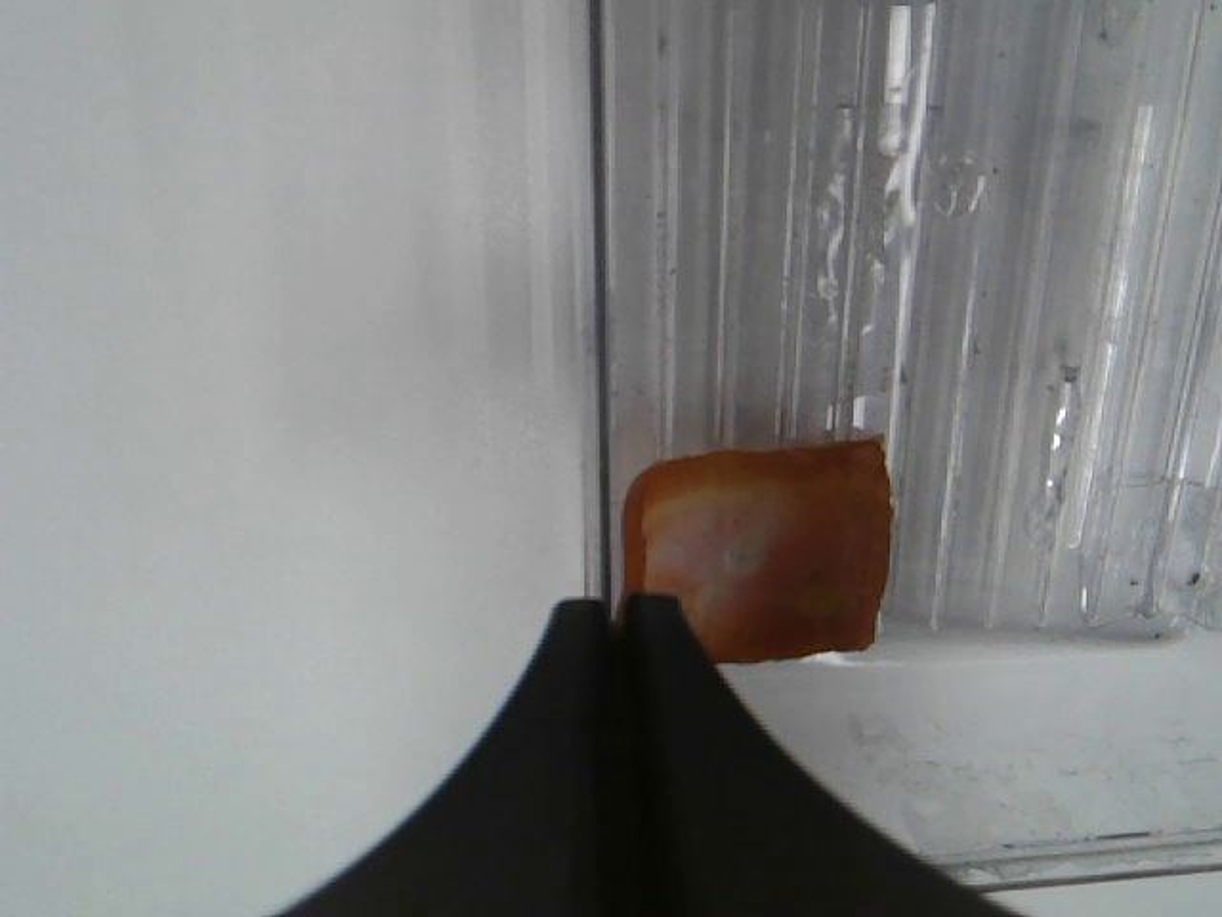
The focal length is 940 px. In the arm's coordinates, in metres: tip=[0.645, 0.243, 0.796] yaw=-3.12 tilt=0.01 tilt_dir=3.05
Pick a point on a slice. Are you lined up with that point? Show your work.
Slice: at (770, 543)
Where the gripper would land: (600, 464)
Offset right in the picture ≈ 0.032 m
Offset up in the picture ≈ -0.013 m
Picture right, in the arm's axes = (cos(yaw), sin(yaw)) = (cos(-3.12), sin(-3.12)) = (-1.000, -0.022)
Picture up, in the arm's axes = (-sin(yaw), cos(yaw)) = (0.022, -1.000)
Move = offset right × picture right + offset up × picture up = 0.032 × (-1.000, -0.022) + (-0.013) × (0.022, -1.000) = (-0.032, 0.012) m
Target = tip + move = (0.645, 0.243) + (-0.032, 0.012) = (0.613, 0.255) m
Distance to move = √((-0.032)² + 0.012²) = 0.034 m
Lined up (within 0.02 m)? 0.034 ≥ 0.02, so no
